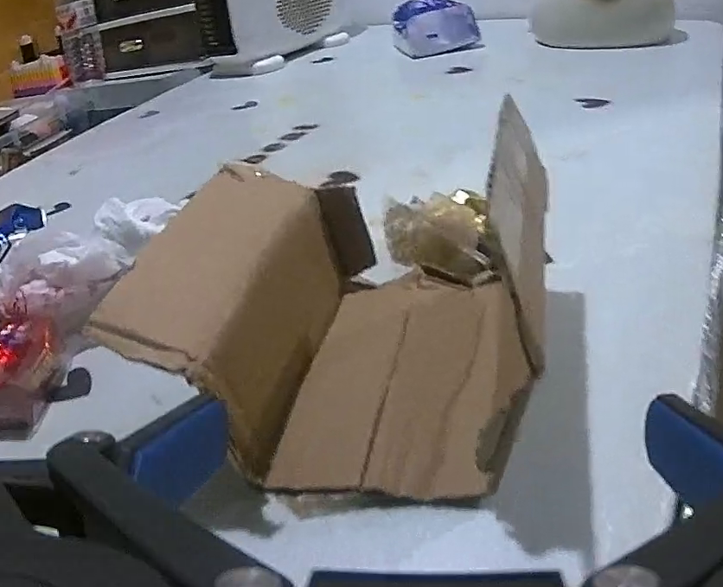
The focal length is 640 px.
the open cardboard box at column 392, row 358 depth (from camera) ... 249 mm
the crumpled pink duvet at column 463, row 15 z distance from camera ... not visible
